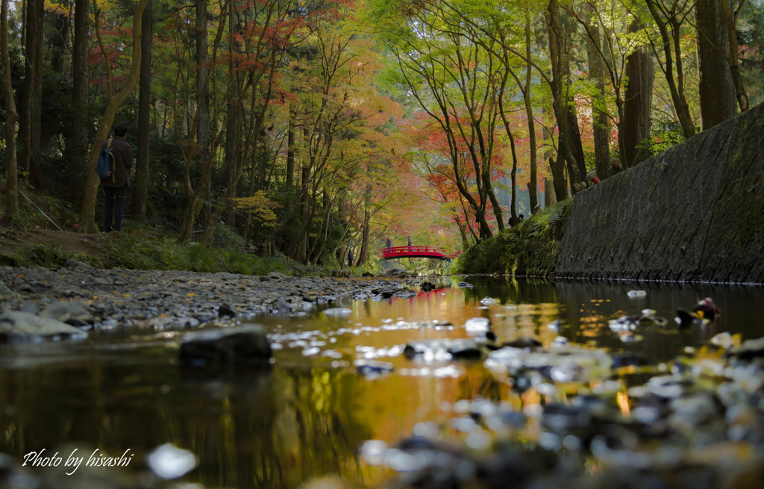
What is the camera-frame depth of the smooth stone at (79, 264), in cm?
698.0
